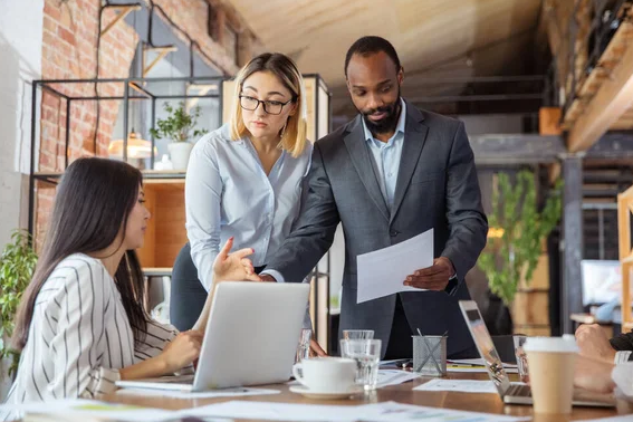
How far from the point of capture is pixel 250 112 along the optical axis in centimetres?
205

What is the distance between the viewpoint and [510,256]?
11731mm

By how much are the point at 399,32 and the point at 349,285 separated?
294 inches

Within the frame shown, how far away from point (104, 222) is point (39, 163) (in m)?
3.71

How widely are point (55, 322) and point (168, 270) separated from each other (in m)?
3.34

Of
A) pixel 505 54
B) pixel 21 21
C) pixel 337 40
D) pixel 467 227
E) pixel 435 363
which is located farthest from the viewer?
pixel 505 54

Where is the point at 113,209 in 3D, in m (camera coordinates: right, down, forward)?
(-0.38, 0.00, 1.54)

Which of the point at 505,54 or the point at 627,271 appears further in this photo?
the point at 505,54

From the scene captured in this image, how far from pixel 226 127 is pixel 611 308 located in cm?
767

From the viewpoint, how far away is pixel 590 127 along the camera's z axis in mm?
8319

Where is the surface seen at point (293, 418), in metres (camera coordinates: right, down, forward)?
(-0.03, 0.28, 1.10)

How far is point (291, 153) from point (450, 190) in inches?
17.0

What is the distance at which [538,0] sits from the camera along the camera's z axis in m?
10.8

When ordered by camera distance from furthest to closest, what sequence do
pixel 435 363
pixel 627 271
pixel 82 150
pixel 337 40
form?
1. pixel 337 40
2. pixel 627 271
3. pixel 82 150
4. pixel 435 363

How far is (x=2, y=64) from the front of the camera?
178 inches

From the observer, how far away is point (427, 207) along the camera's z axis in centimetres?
213

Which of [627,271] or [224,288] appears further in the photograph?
[627,271]

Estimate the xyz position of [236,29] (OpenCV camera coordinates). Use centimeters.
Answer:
(-77, -174, 795)

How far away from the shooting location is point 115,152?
5.64m

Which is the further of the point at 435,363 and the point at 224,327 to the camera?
the point at 435,363

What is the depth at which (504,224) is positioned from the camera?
11.9 metres

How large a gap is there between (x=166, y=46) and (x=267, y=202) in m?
4.97

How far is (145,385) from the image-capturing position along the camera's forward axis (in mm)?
1346
